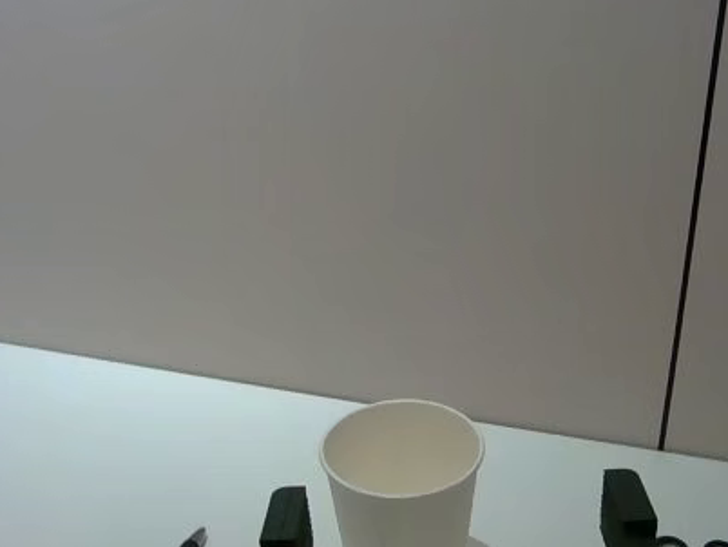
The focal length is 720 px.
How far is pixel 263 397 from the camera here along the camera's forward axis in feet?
2.111

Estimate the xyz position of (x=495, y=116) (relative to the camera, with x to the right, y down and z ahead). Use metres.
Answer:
(0.092, -0.109, 0.491)

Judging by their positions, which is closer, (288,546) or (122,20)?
(288,546)

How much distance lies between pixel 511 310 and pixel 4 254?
491mm

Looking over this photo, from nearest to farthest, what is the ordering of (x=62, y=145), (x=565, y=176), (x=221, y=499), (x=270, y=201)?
1. (x=565, y=176)
2. (x=221, y=499)
3. (x=270, y=201)
4. (x=62, y=145)

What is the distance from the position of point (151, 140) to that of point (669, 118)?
0.403m

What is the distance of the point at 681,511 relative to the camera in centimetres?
47.7

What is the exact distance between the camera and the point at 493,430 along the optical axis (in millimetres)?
579

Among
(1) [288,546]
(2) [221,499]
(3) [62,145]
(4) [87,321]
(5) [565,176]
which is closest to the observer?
(1) [288,546]

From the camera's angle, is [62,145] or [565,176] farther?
[62,145]

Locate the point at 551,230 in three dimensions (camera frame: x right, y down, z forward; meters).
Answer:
(0.136, -0.031, 0.506)

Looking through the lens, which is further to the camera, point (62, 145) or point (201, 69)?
point (62, 145)

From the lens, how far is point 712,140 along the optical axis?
1.448ft

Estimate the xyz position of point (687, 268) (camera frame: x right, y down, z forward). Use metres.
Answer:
(0.228, -0.003, 0.482)

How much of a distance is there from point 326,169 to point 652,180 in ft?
0.789

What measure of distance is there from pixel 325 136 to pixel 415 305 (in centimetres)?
14.9

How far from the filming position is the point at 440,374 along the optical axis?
588 mm

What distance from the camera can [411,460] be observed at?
435 mm

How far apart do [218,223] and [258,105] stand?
0.364 feet

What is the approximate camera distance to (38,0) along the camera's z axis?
23.26 inches

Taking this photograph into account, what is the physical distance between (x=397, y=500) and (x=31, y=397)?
17.18 inches

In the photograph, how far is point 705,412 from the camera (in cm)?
51.3

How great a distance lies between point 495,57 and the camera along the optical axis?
475mm
